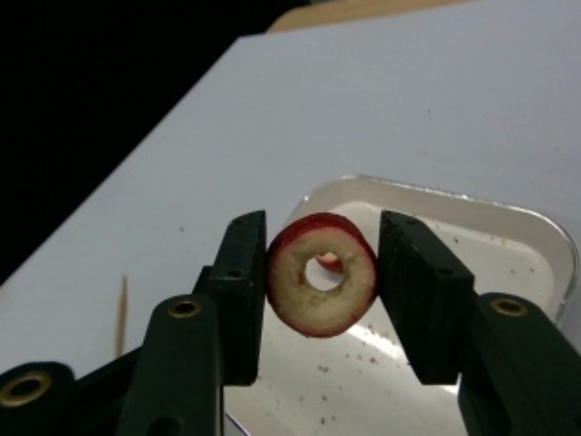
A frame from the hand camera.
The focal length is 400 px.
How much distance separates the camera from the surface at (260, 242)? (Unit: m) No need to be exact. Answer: Around 0.09 m.
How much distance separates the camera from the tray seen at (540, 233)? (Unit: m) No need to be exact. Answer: Around 0.17 m.
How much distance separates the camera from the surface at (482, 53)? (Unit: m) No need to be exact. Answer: Around 0.29 m.
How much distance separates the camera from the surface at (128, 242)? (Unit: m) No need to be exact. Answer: Around 0.37 m.
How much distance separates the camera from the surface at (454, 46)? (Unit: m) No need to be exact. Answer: Around 0.31 m.
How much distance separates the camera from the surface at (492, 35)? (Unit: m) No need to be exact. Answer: Around 0.29 m.
